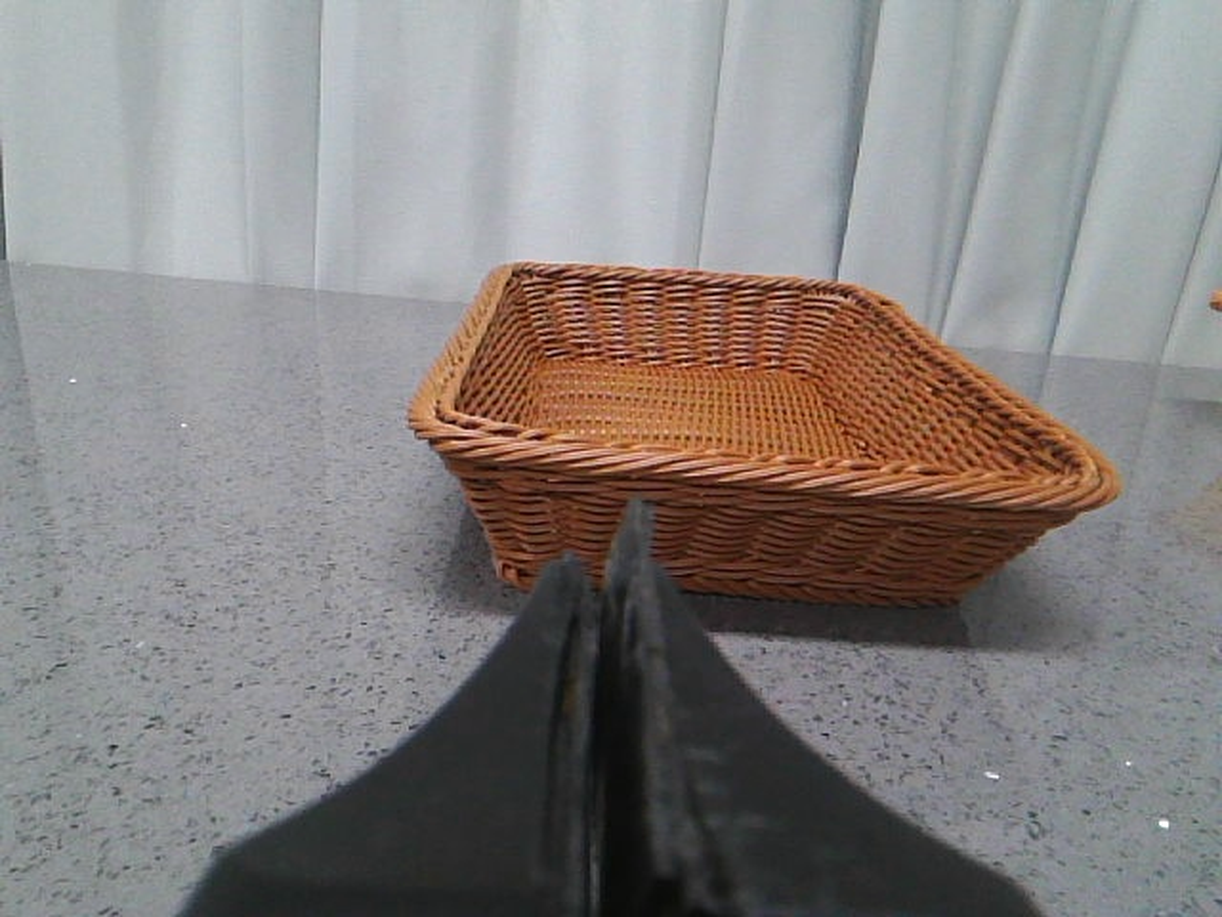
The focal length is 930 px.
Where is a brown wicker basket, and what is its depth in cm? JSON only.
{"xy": [764, 476], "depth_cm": 29.1}
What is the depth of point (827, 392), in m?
0.558
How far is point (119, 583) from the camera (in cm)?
32.3
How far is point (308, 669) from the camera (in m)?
0.285
